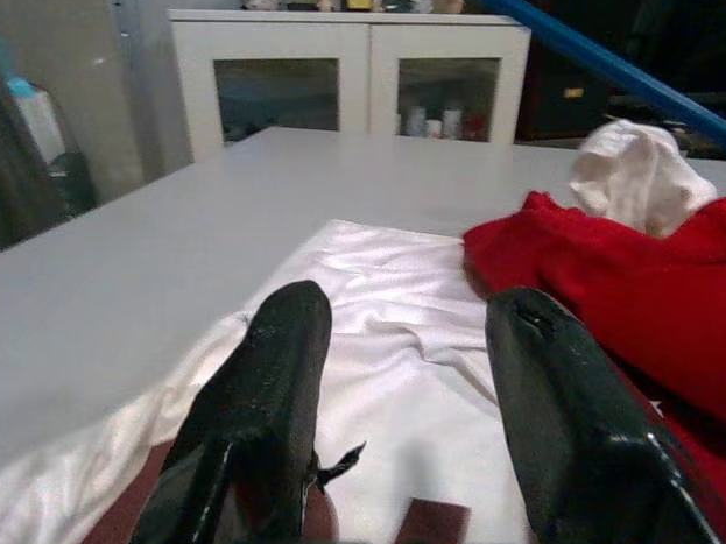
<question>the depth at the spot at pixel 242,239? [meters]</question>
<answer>approx. 0.401 metres</answer>
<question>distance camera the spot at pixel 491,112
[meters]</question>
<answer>approx. 1.132 metres</answer>
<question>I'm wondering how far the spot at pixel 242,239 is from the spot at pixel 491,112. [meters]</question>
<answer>approx. 0.909 metres</answer>
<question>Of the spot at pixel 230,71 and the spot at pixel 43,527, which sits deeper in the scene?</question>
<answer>the spot at pixel 230,71</answer>
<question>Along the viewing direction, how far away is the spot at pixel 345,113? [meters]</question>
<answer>approx. 1.020 metres</answer>
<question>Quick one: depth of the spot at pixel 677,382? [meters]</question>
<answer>approx. 0.184 metres</answer>
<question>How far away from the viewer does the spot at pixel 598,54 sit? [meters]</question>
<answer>approx. 0.202 metres</answer>
